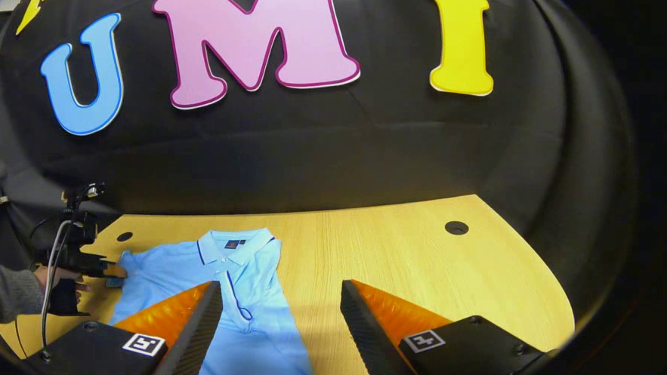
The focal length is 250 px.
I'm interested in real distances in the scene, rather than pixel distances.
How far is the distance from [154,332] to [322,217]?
1.591 feet

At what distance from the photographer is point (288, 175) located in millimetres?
508

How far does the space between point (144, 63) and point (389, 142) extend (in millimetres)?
525

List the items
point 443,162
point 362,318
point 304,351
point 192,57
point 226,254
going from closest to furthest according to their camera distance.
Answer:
point 362,318, point 304,351, point 192,57, point 226,254, point 443,162

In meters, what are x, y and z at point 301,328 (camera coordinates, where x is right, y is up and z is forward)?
(-0.030, -0.207, 0.265)

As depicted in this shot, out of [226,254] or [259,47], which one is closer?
[259,47]

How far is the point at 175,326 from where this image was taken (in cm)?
7.4

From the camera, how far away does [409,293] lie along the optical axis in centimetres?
31.1

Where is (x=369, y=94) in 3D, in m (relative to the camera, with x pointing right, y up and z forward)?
(0.074, 0.190, 0.416)

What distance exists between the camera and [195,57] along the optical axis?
324mm

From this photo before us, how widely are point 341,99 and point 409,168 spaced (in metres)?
0.228

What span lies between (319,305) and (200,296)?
0.770 ft

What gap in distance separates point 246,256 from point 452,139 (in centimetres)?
50.9

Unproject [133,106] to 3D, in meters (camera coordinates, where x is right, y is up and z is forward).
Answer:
(-0.399, 0.193, 0.346)

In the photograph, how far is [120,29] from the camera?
0.240 m

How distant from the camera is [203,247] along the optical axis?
0.453 metres

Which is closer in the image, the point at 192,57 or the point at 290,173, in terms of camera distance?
the point at 192,57

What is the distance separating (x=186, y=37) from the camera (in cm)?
29.6

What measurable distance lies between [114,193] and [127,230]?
0.434 feet

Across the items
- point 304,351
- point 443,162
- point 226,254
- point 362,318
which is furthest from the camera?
point 443,162

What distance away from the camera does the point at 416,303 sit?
29.2 centimetres

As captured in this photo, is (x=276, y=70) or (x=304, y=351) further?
(x=276, y=70)

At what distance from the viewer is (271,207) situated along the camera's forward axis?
56.7cm
